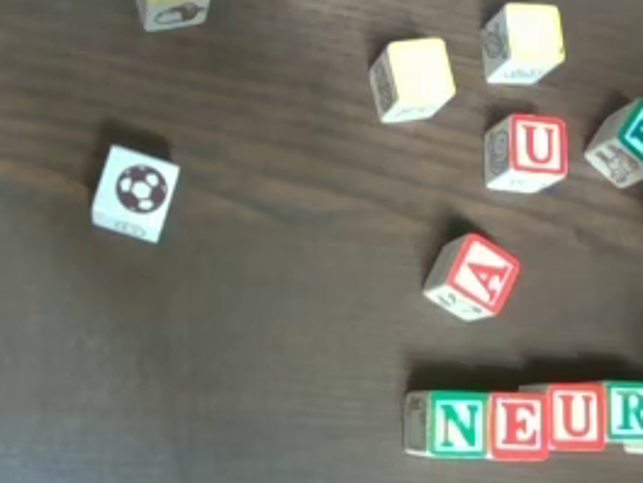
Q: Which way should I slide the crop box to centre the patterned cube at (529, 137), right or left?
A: right
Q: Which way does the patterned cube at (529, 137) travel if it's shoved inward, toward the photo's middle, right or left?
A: left
